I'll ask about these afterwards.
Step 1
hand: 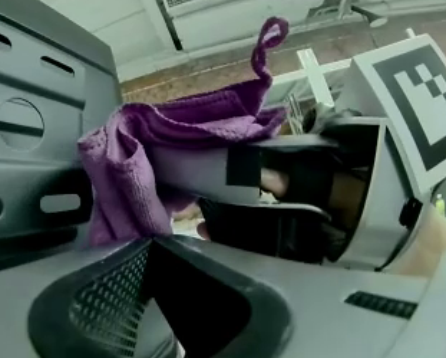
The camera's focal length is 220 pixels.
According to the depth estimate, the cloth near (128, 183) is 92 mm from the camera.
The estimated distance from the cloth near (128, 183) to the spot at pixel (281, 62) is 2229 mm.
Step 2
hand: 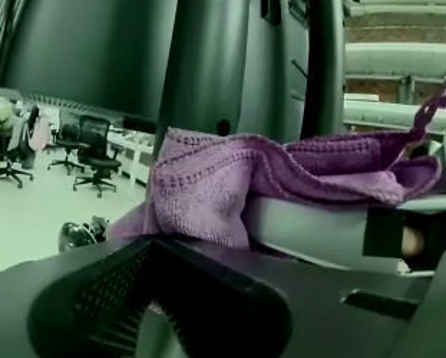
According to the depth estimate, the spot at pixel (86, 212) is 2048 mm from the camera.
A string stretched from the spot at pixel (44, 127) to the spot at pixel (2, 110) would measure 530 mm.
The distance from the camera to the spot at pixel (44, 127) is 1854 mm.
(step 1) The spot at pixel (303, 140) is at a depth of 106 mm.
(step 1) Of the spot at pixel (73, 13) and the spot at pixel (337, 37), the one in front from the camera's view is the spot at pixel (73, 13).
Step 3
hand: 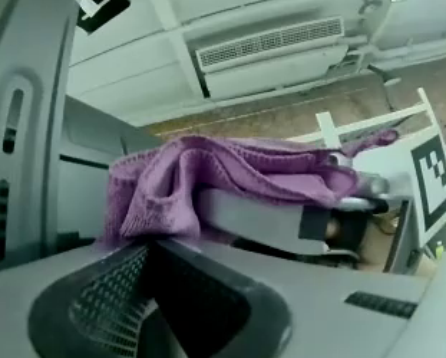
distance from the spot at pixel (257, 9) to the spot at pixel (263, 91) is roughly 911 mm
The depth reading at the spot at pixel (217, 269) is 83 mm.
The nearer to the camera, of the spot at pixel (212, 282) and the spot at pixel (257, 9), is the spot at pixel (212, 282).
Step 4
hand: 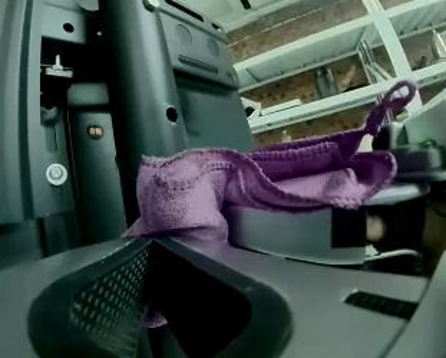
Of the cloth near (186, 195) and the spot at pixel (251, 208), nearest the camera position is the cloth near (186, 195).
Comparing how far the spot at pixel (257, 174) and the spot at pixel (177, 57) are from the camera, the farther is the spot at pixel (177, 57).
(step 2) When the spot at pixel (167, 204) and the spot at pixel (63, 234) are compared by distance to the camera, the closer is the spot at pixel (167, 204).
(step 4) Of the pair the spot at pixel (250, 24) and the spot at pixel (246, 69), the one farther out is the spot at pixel (250, 24).
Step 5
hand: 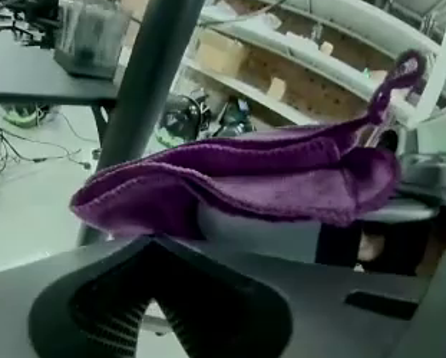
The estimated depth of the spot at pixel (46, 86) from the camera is 139 mm.
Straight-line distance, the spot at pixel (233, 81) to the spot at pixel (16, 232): 1518 mm.
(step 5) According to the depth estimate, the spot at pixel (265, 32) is 1295 mm from the camera.
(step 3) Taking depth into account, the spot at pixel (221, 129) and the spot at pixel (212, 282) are 2311 mm apart.
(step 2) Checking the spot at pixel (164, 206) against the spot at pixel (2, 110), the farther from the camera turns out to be the spot at pixel (2, 110).
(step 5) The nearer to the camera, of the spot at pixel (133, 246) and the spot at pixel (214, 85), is the spot at pixel (133, 246).
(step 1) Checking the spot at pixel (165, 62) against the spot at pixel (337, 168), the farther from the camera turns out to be the spot at pixel (165, 62).
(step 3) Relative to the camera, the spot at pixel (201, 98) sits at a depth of 2399 mm.
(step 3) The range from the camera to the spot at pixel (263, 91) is 2295 mm.
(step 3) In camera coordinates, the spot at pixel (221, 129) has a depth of 2323 mm.
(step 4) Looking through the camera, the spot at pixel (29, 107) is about 88 mm away.
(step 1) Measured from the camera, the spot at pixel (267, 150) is 109 mm away.
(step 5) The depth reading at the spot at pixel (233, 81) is 1480 mm.
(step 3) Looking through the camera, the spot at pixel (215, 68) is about 1797 mm away.
